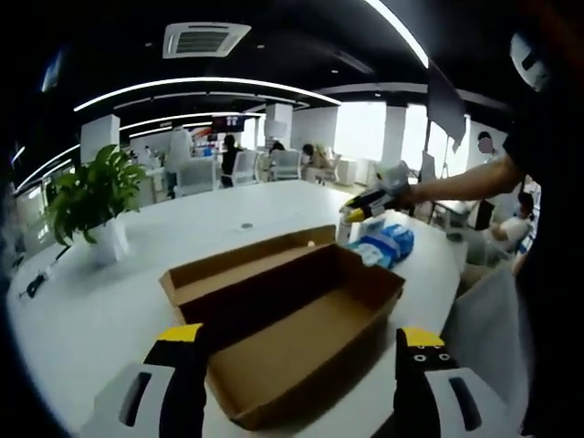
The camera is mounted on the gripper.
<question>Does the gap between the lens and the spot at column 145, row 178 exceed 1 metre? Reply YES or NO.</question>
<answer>NO</answer>
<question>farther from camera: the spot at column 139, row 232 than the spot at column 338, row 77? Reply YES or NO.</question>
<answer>NO</answer>
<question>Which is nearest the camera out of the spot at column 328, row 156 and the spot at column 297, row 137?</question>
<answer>The closer one is the spot at column 328, row 156.</answer>
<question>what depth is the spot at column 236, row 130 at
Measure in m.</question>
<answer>I'd estimate 2.79 metres.</answer>
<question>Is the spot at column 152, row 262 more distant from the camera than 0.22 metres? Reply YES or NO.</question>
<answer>YES</answer>
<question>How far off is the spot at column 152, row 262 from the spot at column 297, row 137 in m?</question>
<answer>Best guess: 6.51 metres.</answer>
